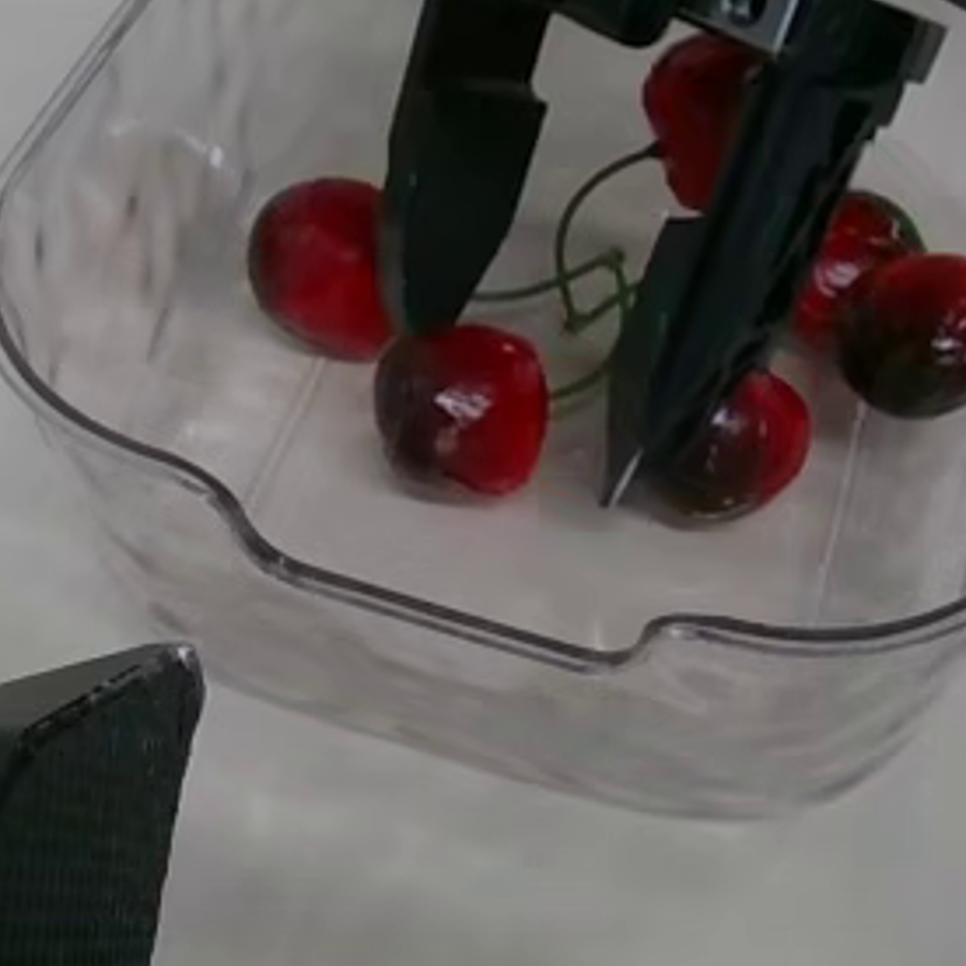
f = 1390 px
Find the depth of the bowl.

0.255 meters

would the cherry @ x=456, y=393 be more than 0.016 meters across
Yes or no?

Yes

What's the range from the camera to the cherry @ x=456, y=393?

0.229 meters

